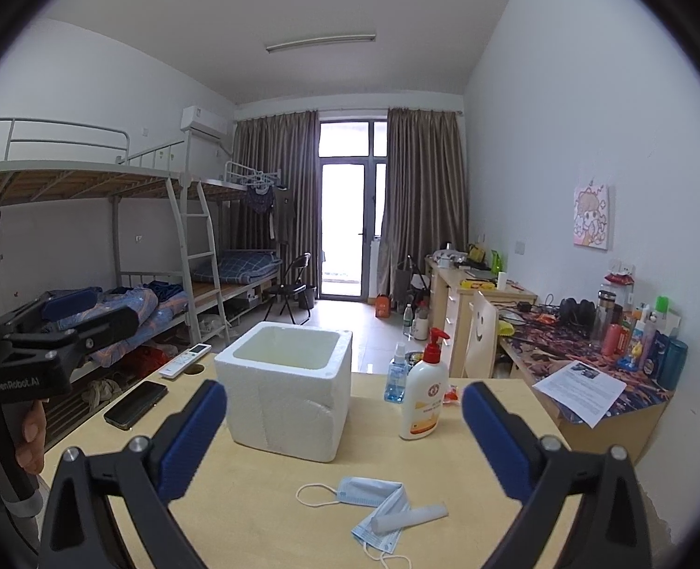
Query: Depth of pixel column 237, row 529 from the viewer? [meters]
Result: 0.23
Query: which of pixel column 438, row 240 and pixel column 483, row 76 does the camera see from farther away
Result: pixel column 438, row 240
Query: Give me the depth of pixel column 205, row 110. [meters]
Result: 2.84
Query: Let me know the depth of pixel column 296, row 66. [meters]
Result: 2.75
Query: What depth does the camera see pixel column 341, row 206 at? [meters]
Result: 3.91
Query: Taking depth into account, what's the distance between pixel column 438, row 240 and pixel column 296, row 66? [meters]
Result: 2.93
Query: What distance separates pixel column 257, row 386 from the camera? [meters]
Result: 0.36
